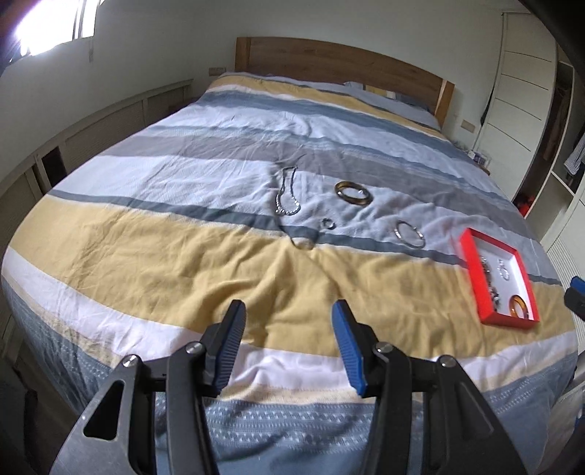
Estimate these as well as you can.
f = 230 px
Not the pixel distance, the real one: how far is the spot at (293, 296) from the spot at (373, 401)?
15.2 centimetres
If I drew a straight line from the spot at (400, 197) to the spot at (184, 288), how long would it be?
46.1 centimetres
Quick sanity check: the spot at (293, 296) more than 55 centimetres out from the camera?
No
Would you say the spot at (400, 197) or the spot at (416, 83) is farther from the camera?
The spot at (416, 83)
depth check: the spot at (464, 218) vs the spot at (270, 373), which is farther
The spot at (464, 218)
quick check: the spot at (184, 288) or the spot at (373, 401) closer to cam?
The spot at (373, 401)
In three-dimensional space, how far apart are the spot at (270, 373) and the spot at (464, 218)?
55.9 centimetres
